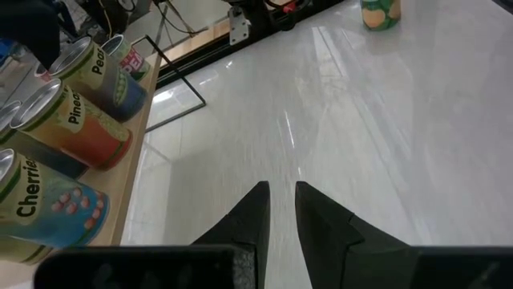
check: width of the small can at (58,116) < 34 mm? Reply YES or NO.
Answer:
NO
Say which is nearer to the lens: the silver-topped can at (118,48) or the small can at (58,116).
Answer:
Of the silver-topped can at (118,48) and the small can at (58,116), the camera is closer to the small can.
